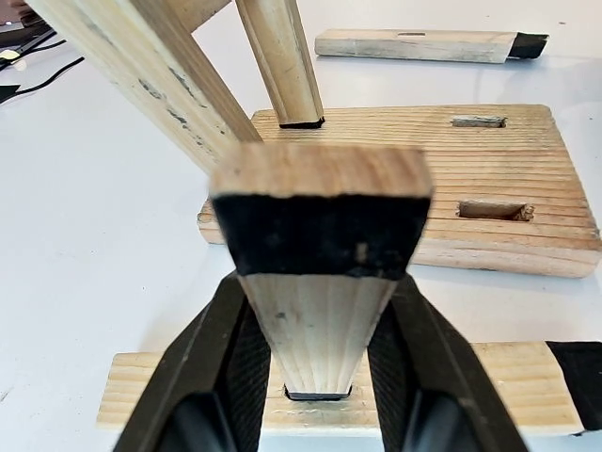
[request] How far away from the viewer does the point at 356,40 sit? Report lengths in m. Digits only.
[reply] 0.309
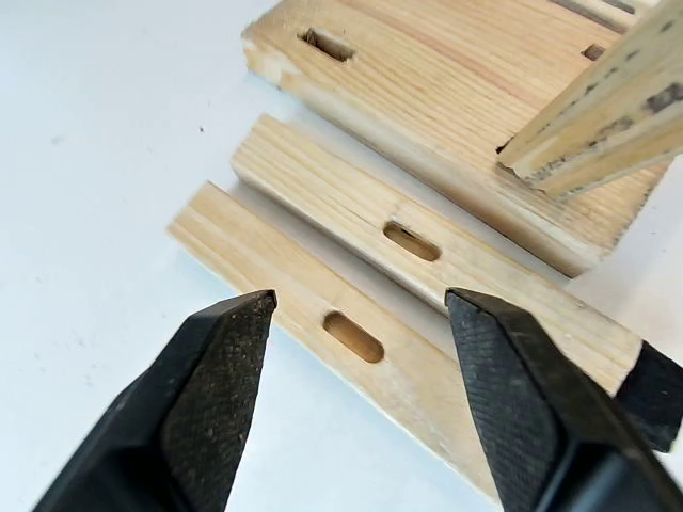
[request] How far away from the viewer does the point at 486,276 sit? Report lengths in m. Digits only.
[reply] 0.148
